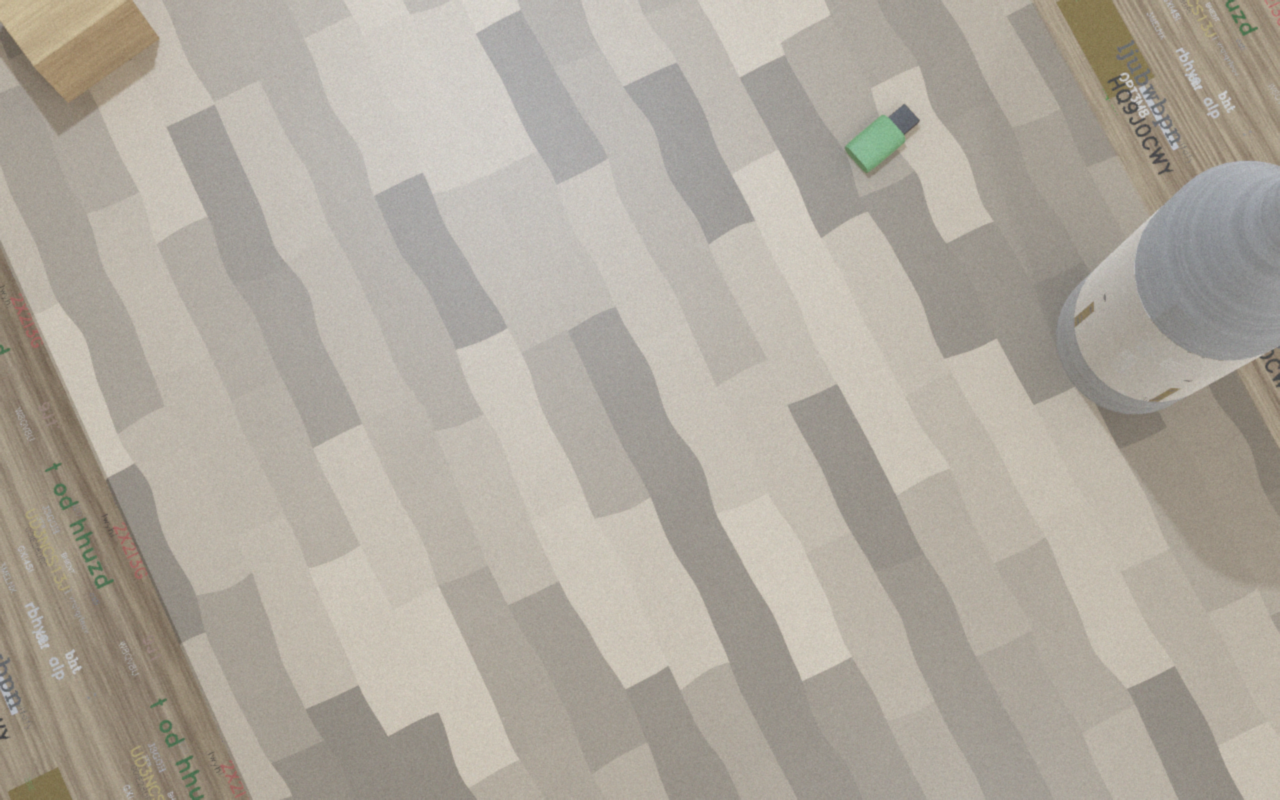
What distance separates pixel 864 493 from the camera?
0.929 m

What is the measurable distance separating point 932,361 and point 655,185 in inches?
6.51

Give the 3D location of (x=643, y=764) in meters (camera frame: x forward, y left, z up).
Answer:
(0.908, -0.002, -0.176)

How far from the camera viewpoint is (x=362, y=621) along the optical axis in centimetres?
91.8

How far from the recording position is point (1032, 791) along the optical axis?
0.906 meters

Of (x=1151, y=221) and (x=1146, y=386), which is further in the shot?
(x=1146, y=386)

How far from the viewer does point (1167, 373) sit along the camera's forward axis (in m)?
0.832

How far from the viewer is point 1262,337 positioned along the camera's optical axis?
0.747 meters

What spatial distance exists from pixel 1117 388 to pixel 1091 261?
85 mm

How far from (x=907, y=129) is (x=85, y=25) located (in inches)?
16.03

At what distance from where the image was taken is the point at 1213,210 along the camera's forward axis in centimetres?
73.1

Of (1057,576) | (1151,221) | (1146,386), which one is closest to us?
(1151,221)

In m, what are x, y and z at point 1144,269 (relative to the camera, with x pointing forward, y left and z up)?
(0.778, -0.209, 0.054)

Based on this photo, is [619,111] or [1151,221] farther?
[619,111]

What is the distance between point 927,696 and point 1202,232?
0.287m

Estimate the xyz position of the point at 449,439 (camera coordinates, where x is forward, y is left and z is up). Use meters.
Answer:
(0.932, 0.094, -0.020)

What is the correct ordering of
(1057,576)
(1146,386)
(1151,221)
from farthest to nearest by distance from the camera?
(1057,576) > (1146,386) > (1151,221)

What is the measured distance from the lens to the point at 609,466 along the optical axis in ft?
3.052

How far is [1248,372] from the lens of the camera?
1.833 meters

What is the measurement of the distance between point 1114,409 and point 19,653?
1212 millimetres

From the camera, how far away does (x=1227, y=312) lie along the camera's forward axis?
0.739m

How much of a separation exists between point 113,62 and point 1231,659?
63.1cm
